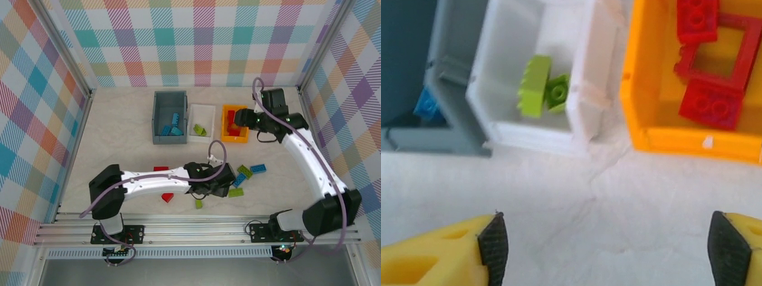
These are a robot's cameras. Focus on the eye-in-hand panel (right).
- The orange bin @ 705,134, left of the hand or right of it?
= right
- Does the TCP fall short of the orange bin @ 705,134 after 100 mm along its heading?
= Yes
